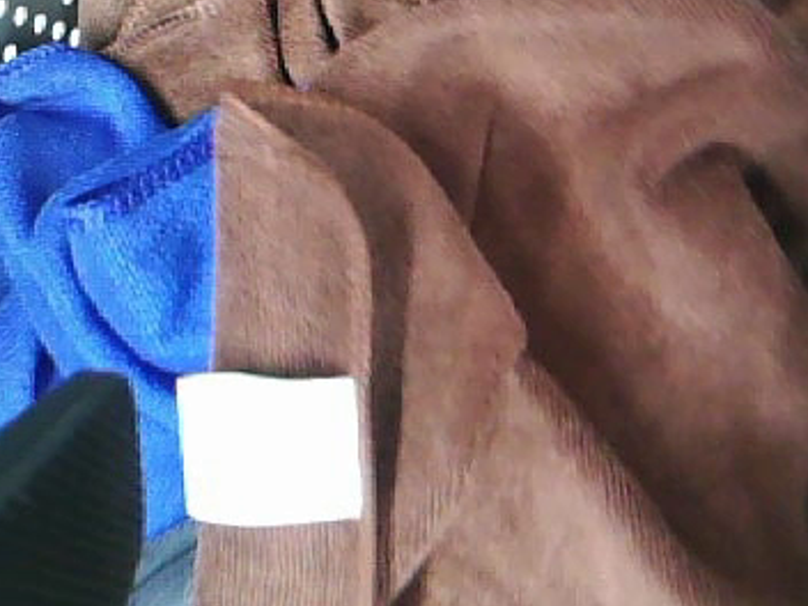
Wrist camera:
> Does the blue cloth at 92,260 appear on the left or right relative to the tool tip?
The answer is left.
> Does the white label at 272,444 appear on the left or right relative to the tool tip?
The answer is left.
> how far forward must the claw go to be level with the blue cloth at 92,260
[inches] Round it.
Close to 5 in.
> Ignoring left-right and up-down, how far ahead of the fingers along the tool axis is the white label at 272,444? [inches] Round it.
About 3 in, forward only.
